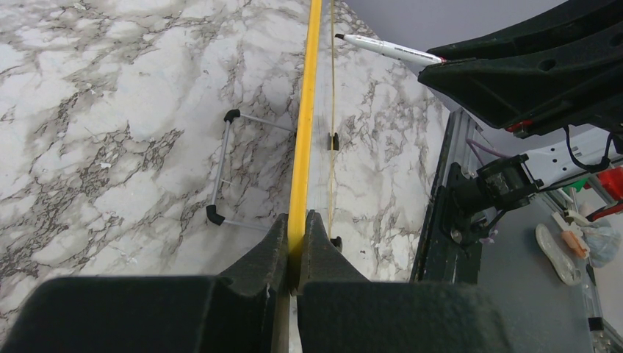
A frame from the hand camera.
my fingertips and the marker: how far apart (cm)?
15.4 centimeters
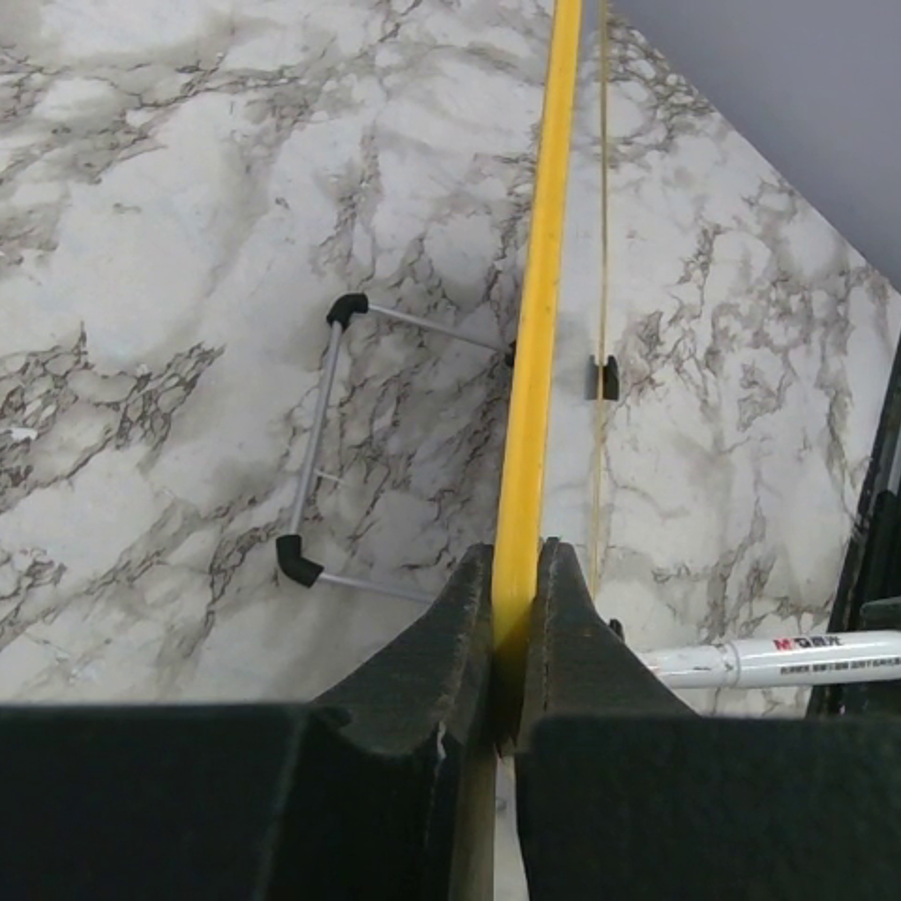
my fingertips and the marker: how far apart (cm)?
7.2 centimeters
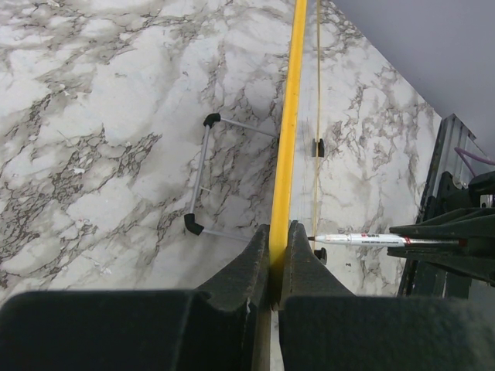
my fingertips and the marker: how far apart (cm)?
13.4 centimeters
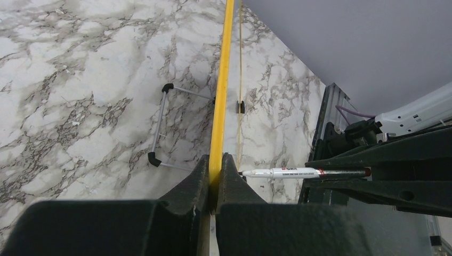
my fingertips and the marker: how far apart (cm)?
10.9 centimeters
